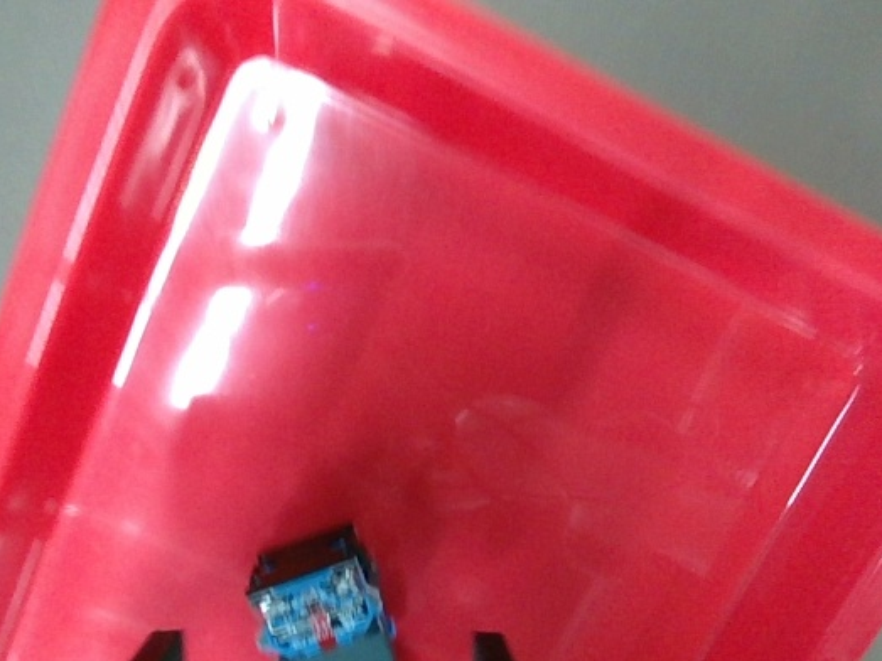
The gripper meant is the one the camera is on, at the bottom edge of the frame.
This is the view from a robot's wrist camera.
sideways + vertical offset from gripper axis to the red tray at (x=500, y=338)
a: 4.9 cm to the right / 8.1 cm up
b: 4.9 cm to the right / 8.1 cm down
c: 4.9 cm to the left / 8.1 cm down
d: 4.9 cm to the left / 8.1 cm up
a: 4.9 cm to the right / 8.1 cm up

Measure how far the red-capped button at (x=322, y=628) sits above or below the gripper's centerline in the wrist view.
0.2 cm up

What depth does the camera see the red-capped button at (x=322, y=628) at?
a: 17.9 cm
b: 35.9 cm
a: 17.9 cm

